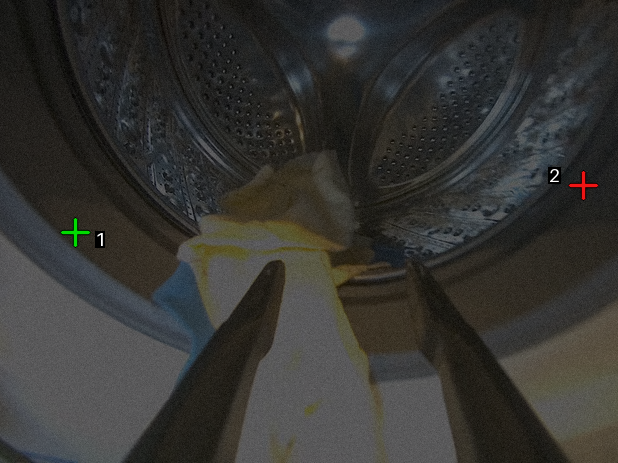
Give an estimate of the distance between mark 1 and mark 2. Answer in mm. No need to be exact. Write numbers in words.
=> two hundred sixty-two millimetres
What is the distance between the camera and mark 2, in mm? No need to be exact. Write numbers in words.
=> one hundred forty-seven millimetres
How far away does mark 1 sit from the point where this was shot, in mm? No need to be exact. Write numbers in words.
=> one hundred sixty-six millimetres
